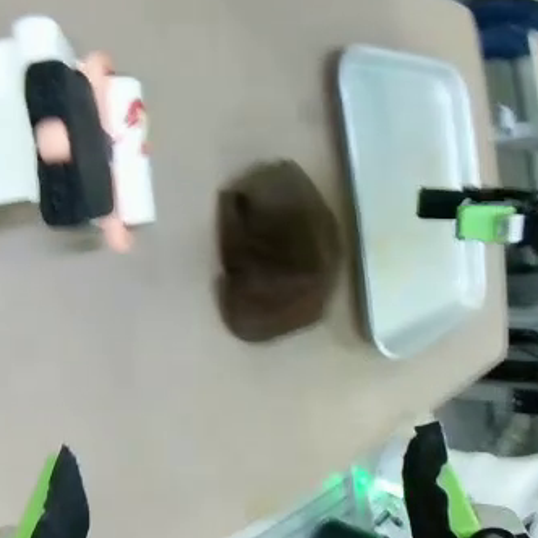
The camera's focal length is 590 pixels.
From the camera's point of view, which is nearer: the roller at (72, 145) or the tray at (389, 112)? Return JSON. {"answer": "roller"}
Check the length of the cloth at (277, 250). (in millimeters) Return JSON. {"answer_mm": 165}
